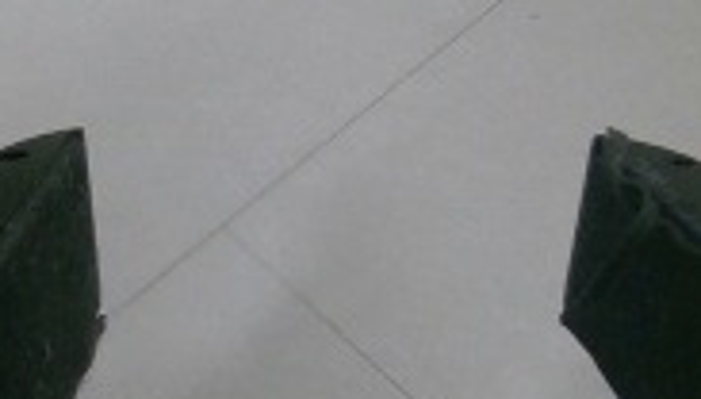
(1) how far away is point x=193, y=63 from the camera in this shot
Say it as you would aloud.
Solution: One hundred eighty-three millimetres.
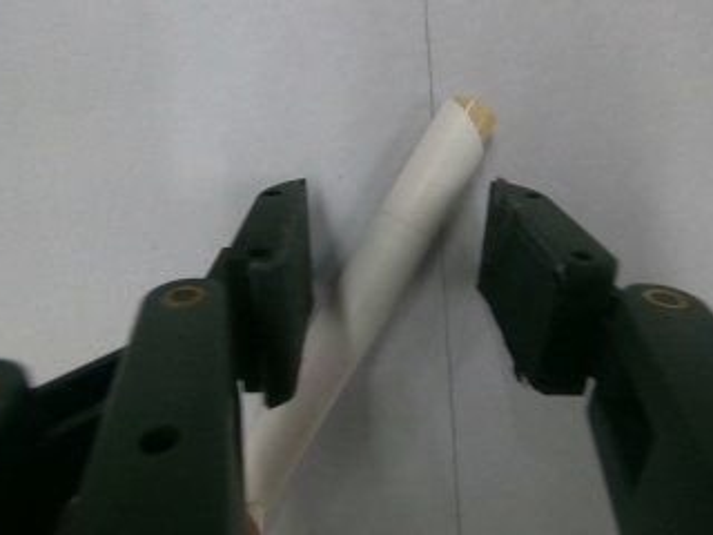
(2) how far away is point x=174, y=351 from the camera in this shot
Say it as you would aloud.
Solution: Sixty millimetres.
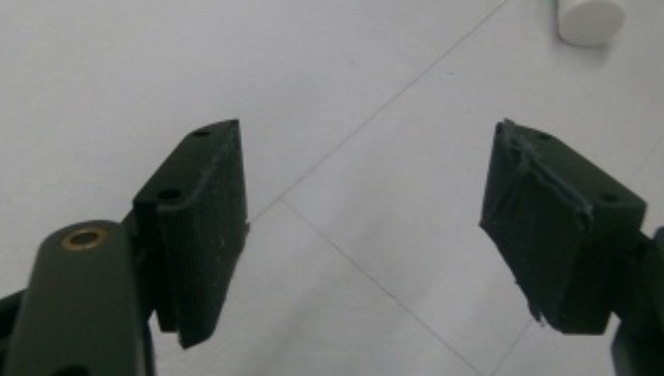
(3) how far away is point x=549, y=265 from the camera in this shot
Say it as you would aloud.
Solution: Eighty-seven millimetres.
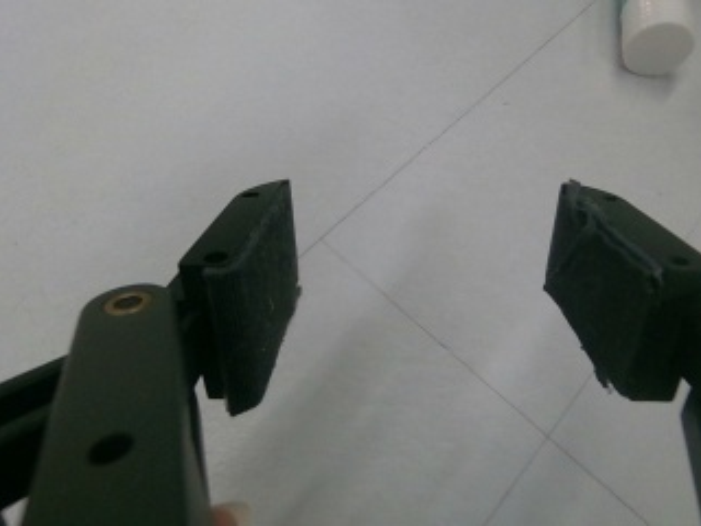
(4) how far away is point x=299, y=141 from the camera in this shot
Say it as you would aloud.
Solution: One hundred eighty millimetres.
